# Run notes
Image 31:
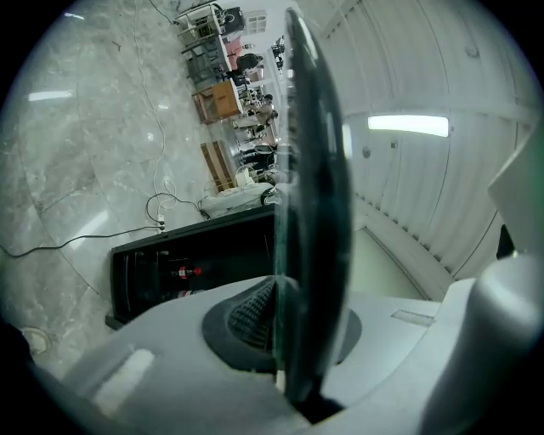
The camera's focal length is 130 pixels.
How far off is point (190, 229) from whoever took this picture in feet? 1.2 feet
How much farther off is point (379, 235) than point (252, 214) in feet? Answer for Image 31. 5.2 feet
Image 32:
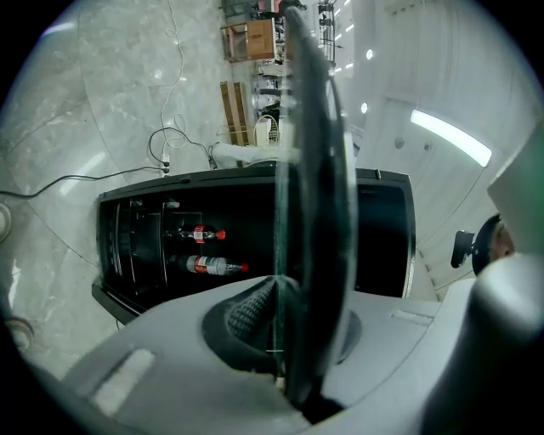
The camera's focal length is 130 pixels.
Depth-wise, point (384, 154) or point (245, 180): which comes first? point (245, 180)
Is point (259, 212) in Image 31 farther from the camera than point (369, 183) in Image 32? yes
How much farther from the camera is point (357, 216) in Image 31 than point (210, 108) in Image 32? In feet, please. 4.2 feet
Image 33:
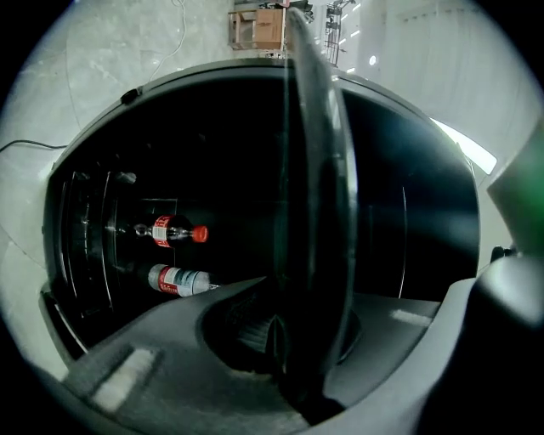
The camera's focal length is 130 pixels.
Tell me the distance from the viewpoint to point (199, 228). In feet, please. 0.7 feet
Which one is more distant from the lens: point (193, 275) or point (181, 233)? point (193, 275)
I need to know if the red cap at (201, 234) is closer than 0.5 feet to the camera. no
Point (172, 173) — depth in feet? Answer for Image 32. 2.4 feet
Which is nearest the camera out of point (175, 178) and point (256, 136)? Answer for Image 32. point (175, 178)
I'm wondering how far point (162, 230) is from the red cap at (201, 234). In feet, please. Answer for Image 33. 0.2 feet
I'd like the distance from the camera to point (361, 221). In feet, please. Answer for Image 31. 7.4 feet
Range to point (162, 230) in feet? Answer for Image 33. 0.6 feet
